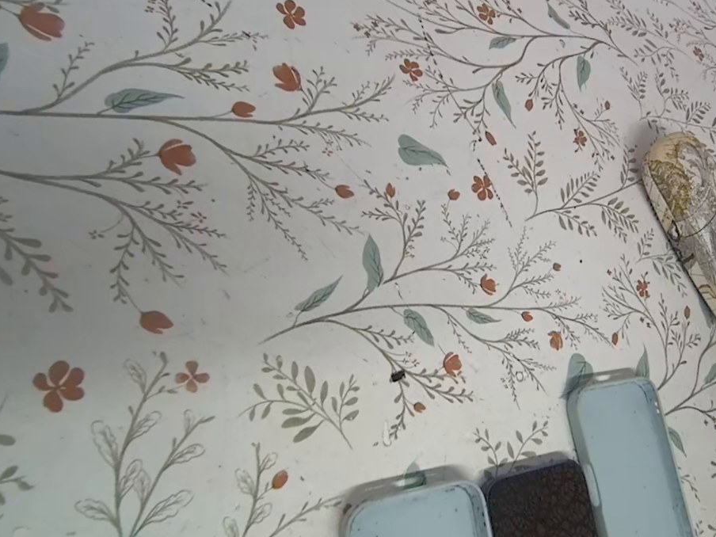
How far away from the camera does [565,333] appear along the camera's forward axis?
0.31 m

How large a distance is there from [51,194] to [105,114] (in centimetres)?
4.1

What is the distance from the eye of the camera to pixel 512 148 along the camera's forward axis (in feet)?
1.11

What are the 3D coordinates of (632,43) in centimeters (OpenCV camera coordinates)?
(23.3, -17.9, 42.8)

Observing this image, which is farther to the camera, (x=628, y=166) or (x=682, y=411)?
(x=628, y=166)

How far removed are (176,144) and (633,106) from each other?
0.34 metres

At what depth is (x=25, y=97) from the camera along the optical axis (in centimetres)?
25.4

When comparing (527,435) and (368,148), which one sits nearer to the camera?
(527,435)

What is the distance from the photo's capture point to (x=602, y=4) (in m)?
0.43

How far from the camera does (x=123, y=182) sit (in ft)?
0.84

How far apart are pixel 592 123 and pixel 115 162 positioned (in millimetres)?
304

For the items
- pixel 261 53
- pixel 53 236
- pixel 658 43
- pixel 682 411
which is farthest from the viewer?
pixel 658 43

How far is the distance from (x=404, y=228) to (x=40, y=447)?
0.585 ft

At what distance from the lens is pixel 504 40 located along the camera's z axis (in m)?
0.37

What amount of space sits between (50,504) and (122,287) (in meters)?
0.08

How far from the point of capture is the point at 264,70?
0.29 meters

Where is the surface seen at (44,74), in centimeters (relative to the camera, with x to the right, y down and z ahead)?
(-12.7, -7.5, 26.0)

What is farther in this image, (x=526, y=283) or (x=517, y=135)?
(x=517, y=135)

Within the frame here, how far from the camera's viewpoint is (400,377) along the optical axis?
26.6 cm

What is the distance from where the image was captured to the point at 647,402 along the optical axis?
0.31 meters

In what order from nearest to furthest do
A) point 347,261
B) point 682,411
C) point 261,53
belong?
point 347,261 → point 261,53 → point 682,411

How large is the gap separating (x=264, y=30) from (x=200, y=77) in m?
0.04

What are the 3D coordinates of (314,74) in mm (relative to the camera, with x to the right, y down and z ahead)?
(-20, -97, 305)
